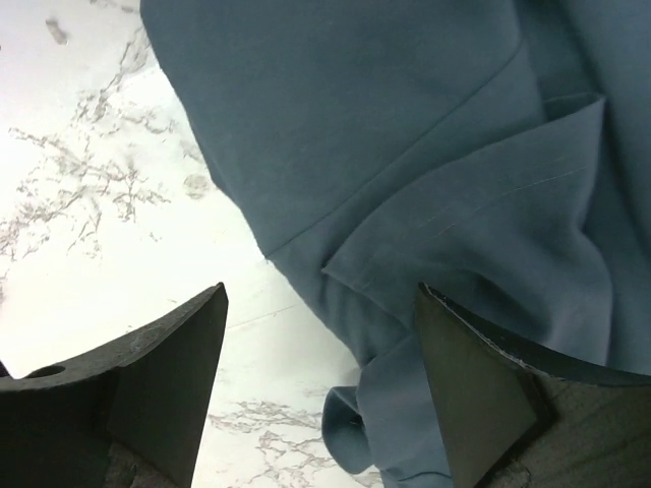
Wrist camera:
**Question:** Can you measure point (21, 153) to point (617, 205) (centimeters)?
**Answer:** 28.2

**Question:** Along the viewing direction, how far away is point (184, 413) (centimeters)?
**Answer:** 10.8

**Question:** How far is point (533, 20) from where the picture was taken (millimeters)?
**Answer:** 148

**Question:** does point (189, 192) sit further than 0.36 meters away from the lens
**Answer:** No.

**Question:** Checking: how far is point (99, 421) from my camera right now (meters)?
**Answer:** 0.068

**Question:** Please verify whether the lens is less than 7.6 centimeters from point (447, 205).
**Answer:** No.

